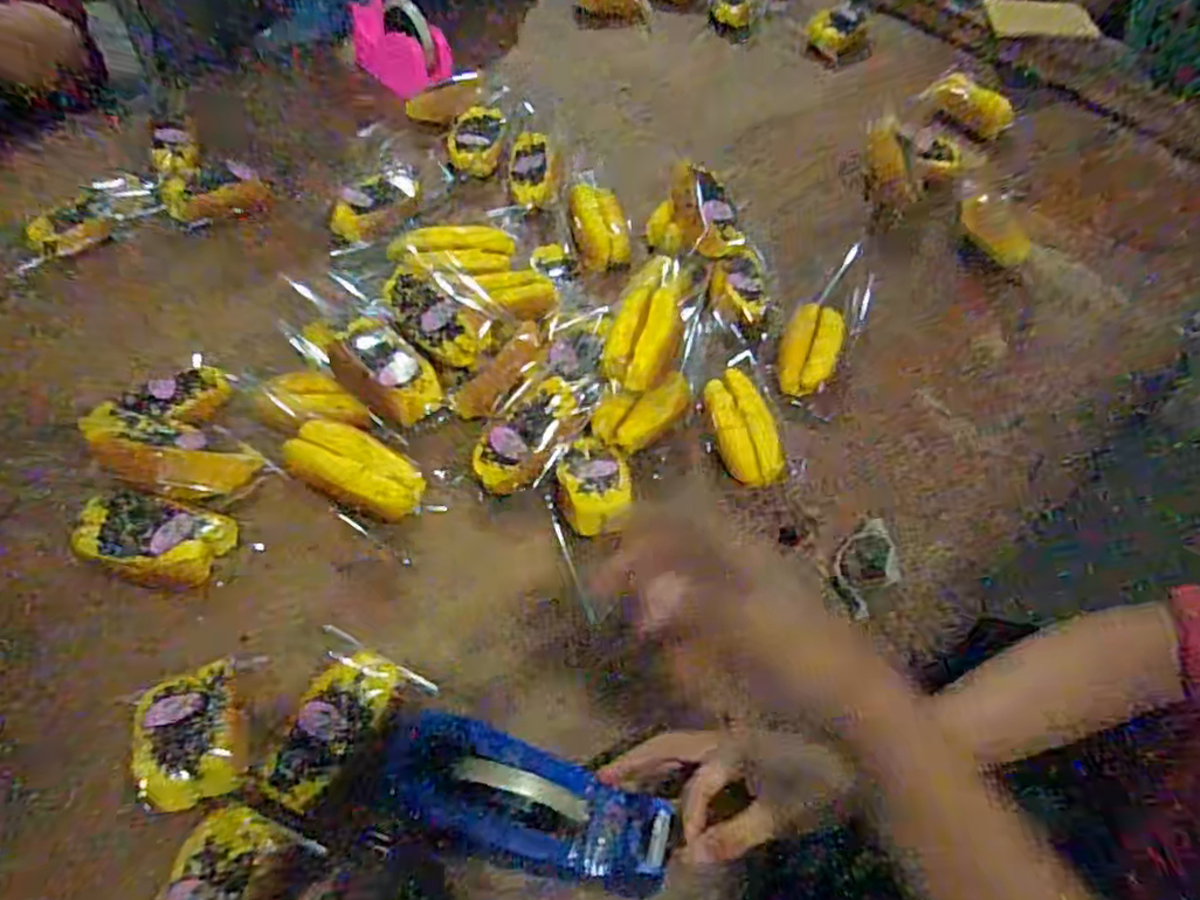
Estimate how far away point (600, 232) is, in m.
0.896
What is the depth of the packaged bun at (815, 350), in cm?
82.8
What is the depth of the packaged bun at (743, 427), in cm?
75.2
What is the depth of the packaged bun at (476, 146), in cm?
100.3
